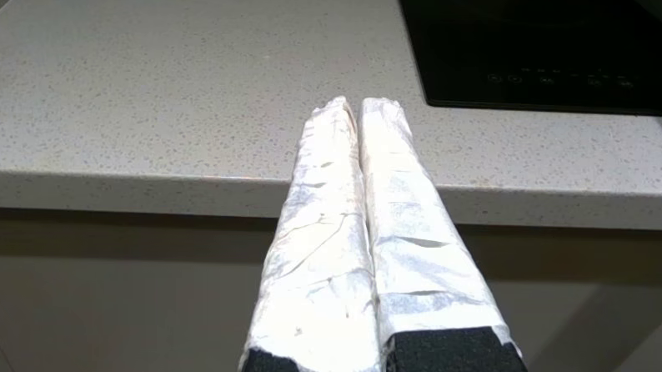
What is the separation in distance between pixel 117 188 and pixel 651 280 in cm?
49.7

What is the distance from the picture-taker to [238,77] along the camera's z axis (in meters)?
0.521

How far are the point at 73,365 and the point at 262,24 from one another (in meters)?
0.482

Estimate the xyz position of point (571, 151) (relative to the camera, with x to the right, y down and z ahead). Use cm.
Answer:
(19.9, -3.0, 45.7)

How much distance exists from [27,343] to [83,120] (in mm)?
338

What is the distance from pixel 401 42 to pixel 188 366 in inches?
17.90

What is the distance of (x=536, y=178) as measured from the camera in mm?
433

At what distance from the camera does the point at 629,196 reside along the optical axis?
427 millimetres

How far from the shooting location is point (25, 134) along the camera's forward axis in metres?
0.446

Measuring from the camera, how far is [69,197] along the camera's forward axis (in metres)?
0.434

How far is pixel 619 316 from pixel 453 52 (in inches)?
12.58

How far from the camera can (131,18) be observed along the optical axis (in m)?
0.606

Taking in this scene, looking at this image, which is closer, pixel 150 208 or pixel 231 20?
pixel 150 208

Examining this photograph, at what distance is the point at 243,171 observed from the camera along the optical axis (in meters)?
0.423

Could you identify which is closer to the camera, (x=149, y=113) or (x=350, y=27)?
(x=149, y=113)

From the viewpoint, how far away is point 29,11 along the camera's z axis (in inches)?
24.03

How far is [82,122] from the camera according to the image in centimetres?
46.1

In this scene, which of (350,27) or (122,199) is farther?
(350,27)

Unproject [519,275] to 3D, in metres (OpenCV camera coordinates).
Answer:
(0.181, 0.085, 0.536)

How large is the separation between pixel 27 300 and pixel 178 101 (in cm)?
29.8

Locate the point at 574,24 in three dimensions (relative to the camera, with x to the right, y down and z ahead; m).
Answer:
(0.279, -0.186, 0.623)
